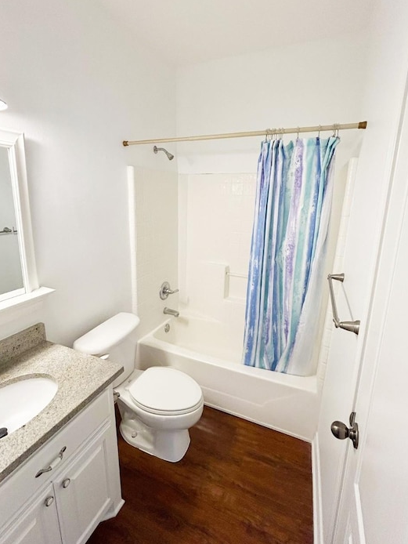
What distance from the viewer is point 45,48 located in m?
1.13

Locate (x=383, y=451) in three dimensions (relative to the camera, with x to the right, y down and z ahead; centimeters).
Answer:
(33, 33, 53)

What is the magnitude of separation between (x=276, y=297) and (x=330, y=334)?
1.31 ft

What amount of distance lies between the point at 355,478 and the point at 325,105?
205 cm

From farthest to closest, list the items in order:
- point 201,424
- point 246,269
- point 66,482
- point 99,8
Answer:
1. point 246,269
2. point 201,424
3. point 99,8
4. point 66,482

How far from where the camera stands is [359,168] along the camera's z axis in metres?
1.36

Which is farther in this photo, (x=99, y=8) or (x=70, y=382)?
(x=99, y=8)

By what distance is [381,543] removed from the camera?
0.50 metres

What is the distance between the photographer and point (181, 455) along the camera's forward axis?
5.51 ft

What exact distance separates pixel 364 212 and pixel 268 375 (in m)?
1.25

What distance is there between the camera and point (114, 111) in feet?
5.12

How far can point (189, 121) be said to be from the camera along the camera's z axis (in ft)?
7.14

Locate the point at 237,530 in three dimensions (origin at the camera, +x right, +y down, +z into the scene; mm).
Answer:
(153, 1205, 1349)

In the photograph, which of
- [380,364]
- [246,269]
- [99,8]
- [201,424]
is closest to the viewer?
[380,364]

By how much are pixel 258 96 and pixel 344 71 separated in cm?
57

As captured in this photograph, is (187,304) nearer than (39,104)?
No

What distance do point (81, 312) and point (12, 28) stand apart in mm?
1369

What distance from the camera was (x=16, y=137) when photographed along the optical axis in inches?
42.2

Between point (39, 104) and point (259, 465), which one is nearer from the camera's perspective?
point (39, 104)

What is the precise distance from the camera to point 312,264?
1.76m

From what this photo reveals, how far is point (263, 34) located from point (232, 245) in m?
1.48

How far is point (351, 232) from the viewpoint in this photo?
1338mm

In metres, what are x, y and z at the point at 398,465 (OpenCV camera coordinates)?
(0.31, 0.30, 0.46)
